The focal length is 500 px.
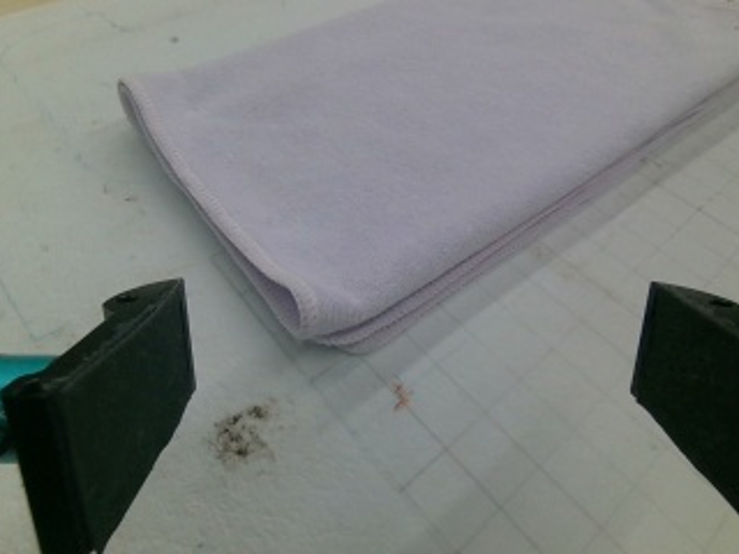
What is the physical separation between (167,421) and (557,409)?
138 mm

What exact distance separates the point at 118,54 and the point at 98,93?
0.041 meters

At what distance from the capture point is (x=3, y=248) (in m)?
0.206

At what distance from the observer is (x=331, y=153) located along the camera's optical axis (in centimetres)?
24.5

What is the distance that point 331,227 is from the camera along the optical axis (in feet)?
0.701

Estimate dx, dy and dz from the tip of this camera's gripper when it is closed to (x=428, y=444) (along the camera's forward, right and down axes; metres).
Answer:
(0.053, 0.011, 0.048)

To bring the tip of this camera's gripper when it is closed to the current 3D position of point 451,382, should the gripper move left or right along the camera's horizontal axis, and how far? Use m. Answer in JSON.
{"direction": "right", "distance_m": 0.021}

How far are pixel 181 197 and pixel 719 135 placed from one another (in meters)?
0.291

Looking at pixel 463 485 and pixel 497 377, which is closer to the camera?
pixel 463 485

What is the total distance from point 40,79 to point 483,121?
0.251m

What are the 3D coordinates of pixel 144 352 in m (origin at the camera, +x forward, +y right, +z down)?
(0.079, -0.036, 0.012)

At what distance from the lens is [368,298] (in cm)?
18.8

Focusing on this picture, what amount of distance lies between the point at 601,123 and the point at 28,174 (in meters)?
0.287

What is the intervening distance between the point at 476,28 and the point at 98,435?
0.330 meters

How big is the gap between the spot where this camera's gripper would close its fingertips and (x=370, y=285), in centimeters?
7.9

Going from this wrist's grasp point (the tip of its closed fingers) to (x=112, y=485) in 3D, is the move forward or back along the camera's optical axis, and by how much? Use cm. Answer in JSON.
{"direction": "back", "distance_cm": 4.5}

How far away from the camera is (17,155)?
0.791 feet

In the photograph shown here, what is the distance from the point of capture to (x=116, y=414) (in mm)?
71

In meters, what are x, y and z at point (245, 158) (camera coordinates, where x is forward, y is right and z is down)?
(0.236, -0.058, -0.056)

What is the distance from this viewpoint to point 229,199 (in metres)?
0.217

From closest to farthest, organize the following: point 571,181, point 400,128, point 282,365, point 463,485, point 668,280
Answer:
point 463,485 < point 282,365 < point 668,280 < point 571,181 < point 400,128

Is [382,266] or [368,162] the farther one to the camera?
[368,162]

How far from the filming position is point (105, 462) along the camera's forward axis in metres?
0.068

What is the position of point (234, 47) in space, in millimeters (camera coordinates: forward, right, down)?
(311, -84, -144)

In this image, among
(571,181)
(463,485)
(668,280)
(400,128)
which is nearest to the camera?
(463,485)

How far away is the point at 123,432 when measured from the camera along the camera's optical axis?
0.237 ft

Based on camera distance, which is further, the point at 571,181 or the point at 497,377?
the point at 571,181
